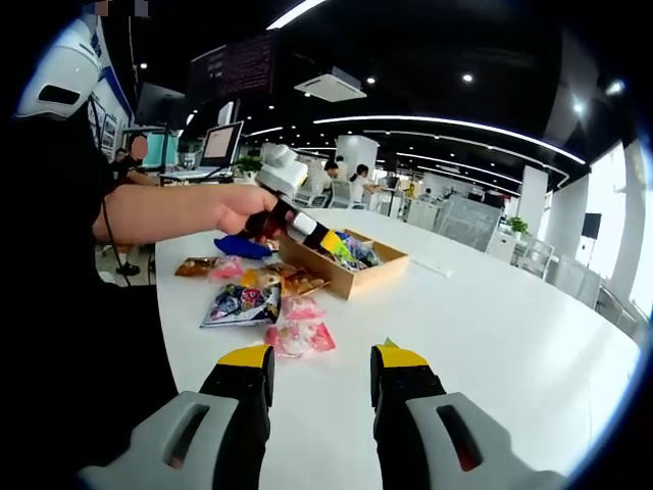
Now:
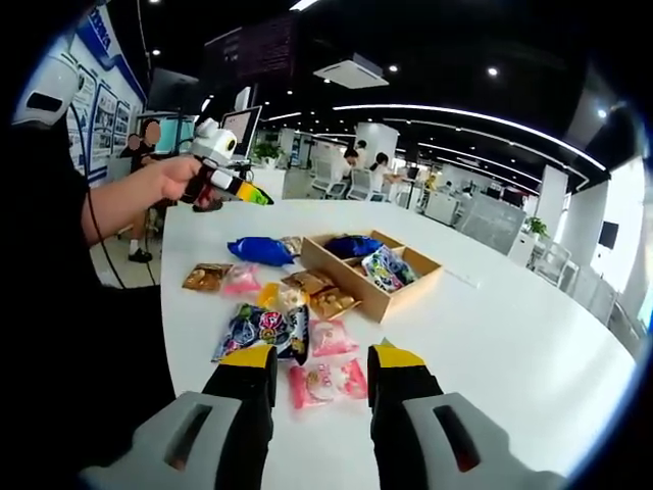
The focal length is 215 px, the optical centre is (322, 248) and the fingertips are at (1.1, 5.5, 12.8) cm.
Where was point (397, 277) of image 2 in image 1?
[362, 261]
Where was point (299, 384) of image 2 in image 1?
[273, 341]
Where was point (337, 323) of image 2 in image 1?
[308, 298]
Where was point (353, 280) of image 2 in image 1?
[323, 264]
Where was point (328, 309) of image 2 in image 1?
[300, 288]
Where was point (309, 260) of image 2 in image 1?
[285, 253]
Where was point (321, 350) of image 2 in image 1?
[292, 314]
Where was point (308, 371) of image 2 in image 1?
[280, 328]
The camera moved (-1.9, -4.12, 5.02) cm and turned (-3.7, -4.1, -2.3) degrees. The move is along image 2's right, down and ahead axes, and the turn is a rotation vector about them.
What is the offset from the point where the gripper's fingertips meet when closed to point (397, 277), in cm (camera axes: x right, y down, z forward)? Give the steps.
In image 1: (362, 261)
Lens distortion: small
Corrected for the turn = (362, 261) rotated by (3.7, 4.1, 2.3) degrees = (378, 249)
Parallax in y = 249 − 277 = -28 px
Pixels from centre = 249 − 248 = 1 px
Depth = (focal length × move down − pixels from centre × move ahead) / parallax = (215 × (-4.12) − 1 × 5.02) / (-28) = (-885.8 − 5.02) / (-28) = -890.82 / (-28) = 31.8 cm
Right of the camera ≈ 11.6 cm
Down from the camera ≈ 4.4 cm
From the fingertips = (right, down, depth) − fingertips = (11.6, 4.4, 31.8) − (1.1, 5.5, 12.8) = (10.5, -1.1, 19.0) cm
Between the fingers? no
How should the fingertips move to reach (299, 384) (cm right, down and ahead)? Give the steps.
In image 1: (273, 341)
Lens distortion: too large to triangulate
Depth ≈ 15.9 cm
Right of the camera ≈ -2.0 cm
Down from the camera ≈ 11.7 cm
From the fingertips = (right, down, depth) − fingertips = (-2.0, 11.7, 15.9) − (1.1, 5.5, 12.8) = (-3.1, 6.2, 3.1) cm
Between the fingers? no
